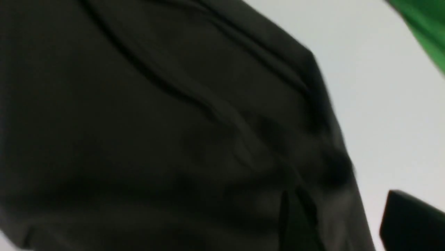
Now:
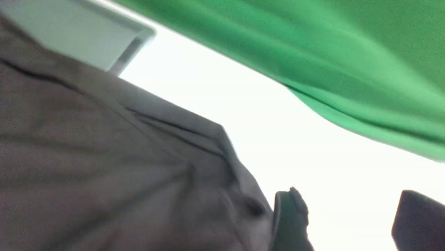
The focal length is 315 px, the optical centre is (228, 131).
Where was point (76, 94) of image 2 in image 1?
out of view
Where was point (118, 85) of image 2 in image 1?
out of view
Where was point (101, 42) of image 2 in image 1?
out of view
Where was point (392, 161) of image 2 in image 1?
out of view
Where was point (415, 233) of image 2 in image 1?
on the gripper
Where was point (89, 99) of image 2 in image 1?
out of view
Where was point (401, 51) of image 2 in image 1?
out of view
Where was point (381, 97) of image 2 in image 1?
out of view
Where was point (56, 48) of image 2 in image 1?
out of view
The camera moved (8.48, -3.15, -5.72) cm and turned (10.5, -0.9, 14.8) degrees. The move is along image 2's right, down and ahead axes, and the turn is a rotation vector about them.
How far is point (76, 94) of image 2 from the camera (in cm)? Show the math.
Match in image 1: out of view, so can't triangulate
Depth by eye ≈ 35.3 cm
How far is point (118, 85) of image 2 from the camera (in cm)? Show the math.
Match in image 1: out of view, so can't triangulate
Depth by eye ≈ 35.7 cm
